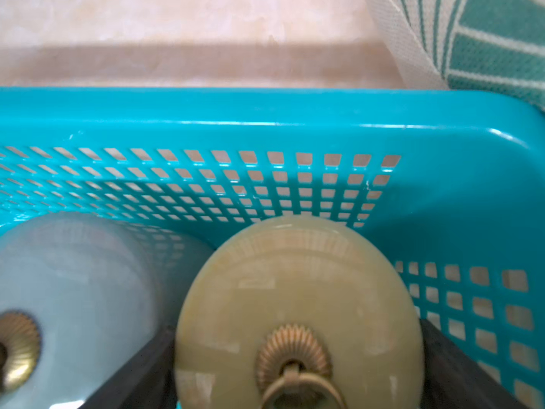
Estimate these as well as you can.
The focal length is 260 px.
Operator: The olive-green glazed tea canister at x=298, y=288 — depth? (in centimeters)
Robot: 7.7 centimeters.
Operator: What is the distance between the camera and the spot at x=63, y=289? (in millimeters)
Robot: 100 millimeters.
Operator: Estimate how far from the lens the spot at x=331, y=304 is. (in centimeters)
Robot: 7.5 centimeters.
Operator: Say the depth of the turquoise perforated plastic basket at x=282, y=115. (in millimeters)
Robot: 87 millimeters.
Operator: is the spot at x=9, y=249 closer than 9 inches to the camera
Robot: Yes.
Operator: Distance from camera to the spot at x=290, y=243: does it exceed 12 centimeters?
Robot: No.
